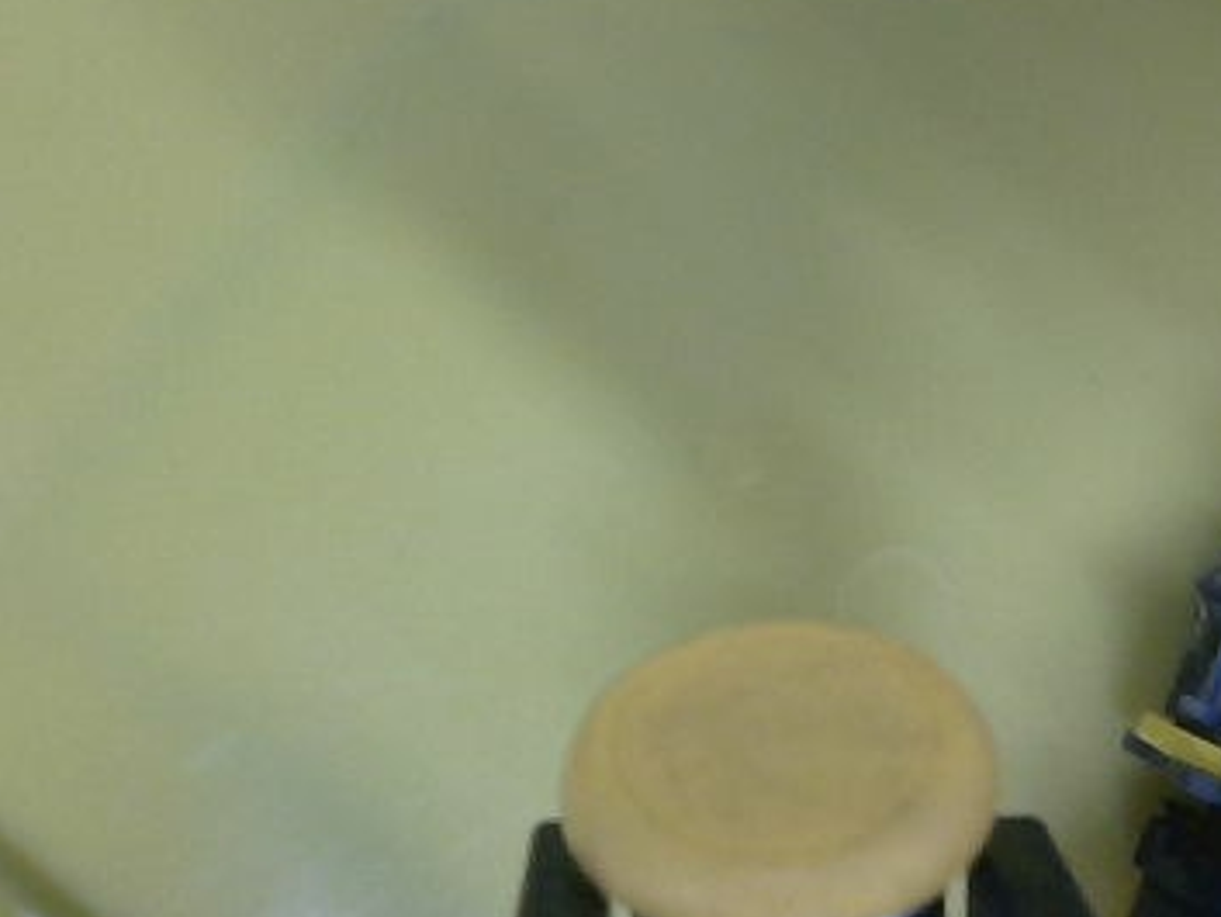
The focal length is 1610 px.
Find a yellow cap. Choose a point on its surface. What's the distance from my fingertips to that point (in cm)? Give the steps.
Where the fingertips would meet: at (785, 915), depth ≈ 16.0 cm
Yellow cap: at (779, 783), depth ≈ 14.0 cm
Forward = object depth - fingertip depth = 14.0 - 16.0 = -2.0 cm
Right of the fingertips ≈ -0.2 cm
Down from the fingertips ≈ -1.9 cm
Total distance = sqrt(forward^2 + right^2 + down^2) = sqrt((-2.0)^2 + (-0.2)^2 + (-1.9)^2) = 2.8 cm
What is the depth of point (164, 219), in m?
0.217
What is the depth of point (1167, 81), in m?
0.218
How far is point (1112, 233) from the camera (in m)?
0.218
